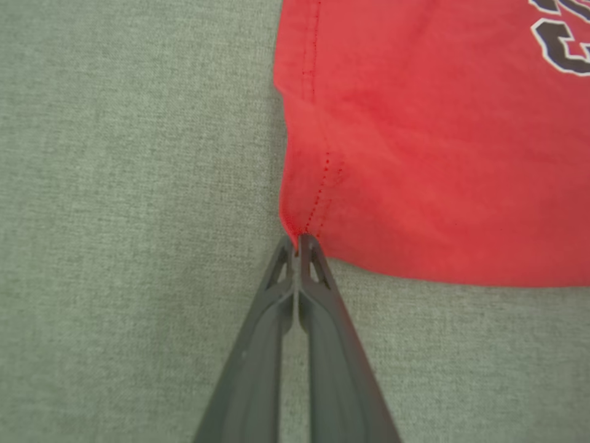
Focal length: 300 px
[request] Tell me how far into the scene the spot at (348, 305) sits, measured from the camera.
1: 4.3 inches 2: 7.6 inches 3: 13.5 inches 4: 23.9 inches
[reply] 1
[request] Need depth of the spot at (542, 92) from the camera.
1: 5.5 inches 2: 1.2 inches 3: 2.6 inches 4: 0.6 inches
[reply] 1
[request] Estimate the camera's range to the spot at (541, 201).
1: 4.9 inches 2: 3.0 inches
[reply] 1
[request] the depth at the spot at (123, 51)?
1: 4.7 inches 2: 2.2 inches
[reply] 1
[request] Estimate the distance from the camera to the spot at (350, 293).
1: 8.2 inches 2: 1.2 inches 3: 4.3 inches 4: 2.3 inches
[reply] 3
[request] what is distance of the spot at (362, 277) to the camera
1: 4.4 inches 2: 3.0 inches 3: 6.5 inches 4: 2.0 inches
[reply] 1
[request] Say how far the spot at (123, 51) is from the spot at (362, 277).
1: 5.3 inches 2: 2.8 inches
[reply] 1
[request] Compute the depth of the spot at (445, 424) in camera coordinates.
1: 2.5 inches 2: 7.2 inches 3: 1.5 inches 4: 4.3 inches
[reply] 4
